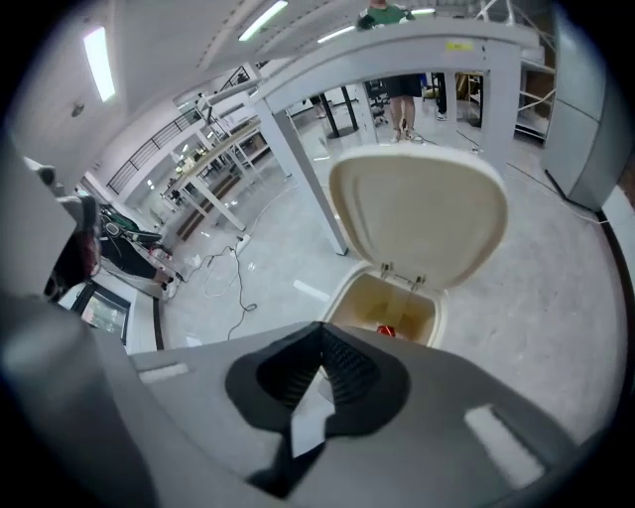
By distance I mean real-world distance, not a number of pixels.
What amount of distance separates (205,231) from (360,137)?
2602 millimetres

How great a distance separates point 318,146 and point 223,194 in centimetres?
216.9

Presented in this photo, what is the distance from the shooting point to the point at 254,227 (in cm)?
134.7

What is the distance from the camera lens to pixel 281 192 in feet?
5.10

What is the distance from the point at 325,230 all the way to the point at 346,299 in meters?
0.40

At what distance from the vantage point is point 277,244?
1072mm

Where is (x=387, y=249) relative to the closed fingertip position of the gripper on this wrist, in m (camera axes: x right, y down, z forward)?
(0.105, -0.056, 0.110)

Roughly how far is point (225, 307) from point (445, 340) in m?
1.26

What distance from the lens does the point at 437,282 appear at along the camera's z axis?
0.684ft

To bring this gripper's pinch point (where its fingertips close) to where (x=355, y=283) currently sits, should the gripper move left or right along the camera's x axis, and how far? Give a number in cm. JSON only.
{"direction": "right", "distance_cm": 7.4}

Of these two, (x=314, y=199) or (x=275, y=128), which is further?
(x=314, y=199)

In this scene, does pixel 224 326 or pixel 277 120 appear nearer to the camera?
pixel 277 120

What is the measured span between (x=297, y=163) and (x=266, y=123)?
0.441 ft

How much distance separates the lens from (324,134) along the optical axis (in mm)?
2400

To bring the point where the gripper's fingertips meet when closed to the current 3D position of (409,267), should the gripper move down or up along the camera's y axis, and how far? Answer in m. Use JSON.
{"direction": "up", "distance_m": 0.027}

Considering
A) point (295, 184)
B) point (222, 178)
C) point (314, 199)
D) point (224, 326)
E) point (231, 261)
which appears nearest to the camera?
point (314, 199)

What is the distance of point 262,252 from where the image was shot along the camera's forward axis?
3.565 ft

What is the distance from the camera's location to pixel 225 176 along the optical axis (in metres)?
2.95

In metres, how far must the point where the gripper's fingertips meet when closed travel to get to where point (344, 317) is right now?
0.23

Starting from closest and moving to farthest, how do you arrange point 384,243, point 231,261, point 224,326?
point 384,243
point 224,326
point 231,261

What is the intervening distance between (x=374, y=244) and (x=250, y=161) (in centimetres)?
400.1

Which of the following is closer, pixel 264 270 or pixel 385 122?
pixel 264 270

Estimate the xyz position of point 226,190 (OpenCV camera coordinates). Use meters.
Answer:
(-2.040, -1.291, 2.769)

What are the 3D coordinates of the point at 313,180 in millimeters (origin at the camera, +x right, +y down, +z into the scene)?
(-30, -227, 450)

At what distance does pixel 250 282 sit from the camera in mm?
960

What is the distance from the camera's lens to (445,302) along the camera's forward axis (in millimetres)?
205

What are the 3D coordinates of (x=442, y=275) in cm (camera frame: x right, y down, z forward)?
(18.0, 3.6, 19.1)
